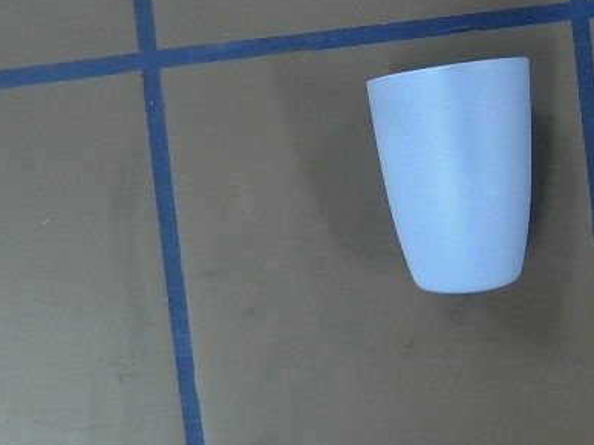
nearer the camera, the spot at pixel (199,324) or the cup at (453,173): The cup at (453,173).
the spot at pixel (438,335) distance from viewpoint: 39.0 cm.
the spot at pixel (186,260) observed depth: 39.0 cm.
